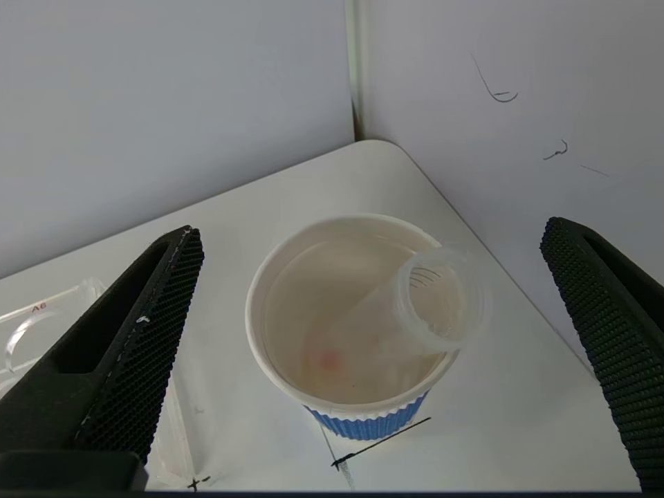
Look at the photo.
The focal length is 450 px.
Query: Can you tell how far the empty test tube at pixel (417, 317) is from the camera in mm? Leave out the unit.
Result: 150
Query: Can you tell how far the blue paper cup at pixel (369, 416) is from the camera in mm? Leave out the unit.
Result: 150
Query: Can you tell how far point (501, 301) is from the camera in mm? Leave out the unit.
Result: 255
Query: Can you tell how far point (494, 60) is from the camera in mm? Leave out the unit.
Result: 196
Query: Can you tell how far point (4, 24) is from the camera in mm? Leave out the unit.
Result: 217
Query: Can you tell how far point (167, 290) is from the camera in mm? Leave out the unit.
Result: 102
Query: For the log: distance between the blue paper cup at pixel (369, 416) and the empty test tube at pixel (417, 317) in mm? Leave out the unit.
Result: 37
